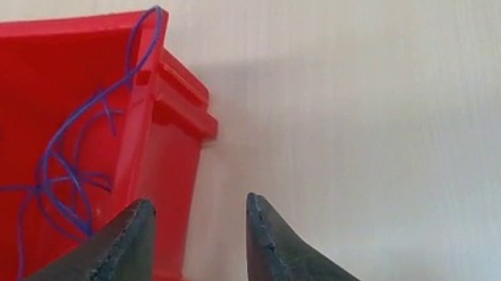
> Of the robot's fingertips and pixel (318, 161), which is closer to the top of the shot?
Pixel (318, 161) is closer to the top edge than the robot's fingertips.
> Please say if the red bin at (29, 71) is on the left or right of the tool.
I'd say left.
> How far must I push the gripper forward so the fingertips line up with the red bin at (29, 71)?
Roughly 146 mm.
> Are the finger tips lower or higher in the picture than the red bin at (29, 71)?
The finger tips are lower in the picture.
